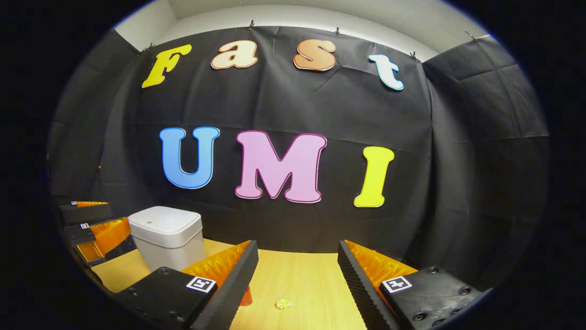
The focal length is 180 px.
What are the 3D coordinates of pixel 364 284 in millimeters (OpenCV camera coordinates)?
(41, 76, 67)

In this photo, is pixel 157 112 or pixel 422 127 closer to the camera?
pixel 157 112

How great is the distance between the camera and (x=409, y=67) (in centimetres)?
70.3

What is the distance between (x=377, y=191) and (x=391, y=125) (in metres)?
0.36

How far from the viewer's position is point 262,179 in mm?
700

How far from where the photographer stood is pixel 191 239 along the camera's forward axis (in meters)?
0.39

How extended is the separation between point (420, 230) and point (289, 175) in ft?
2.76

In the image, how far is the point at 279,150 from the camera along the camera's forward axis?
0.69 meters

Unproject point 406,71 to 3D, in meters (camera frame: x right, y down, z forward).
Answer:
(0.678, -0.639, 0.701)

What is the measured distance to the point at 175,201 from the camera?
695 millimetres

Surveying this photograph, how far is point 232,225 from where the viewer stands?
0.73 m

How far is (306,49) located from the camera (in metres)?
0.69

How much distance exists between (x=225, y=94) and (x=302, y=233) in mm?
813

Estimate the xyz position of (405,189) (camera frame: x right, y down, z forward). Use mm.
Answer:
(569, 135, 720)

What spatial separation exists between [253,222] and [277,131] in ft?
1.56

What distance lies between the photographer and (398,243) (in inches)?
29.38

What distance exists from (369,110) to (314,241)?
751 mm

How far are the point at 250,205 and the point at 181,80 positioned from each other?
794 mm

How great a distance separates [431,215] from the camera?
66.1 centimetres
